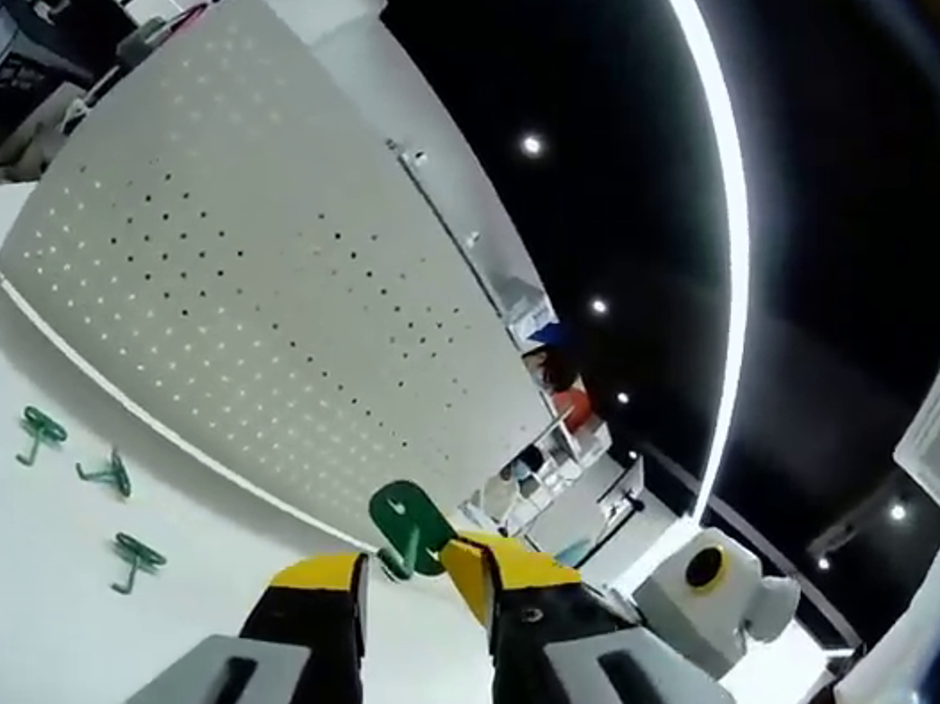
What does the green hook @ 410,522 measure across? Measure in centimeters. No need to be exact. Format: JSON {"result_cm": 3}
